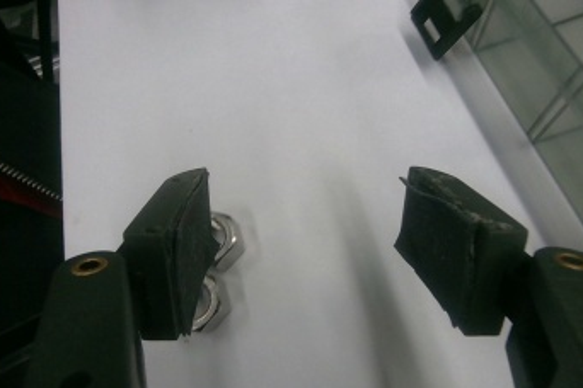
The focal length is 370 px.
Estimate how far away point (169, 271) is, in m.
0.074
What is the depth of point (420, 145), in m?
0.150
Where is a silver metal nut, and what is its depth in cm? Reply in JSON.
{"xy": [227, 233], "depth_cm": 13.9}
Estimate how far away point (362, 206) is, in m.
0.146
